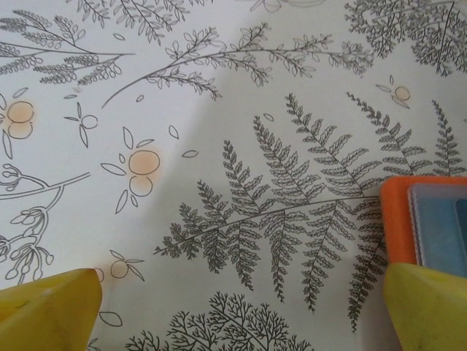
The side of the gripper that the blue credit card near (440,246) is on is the right.
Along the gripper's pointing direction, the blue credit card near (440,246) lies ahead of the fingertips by 1.2 cm.
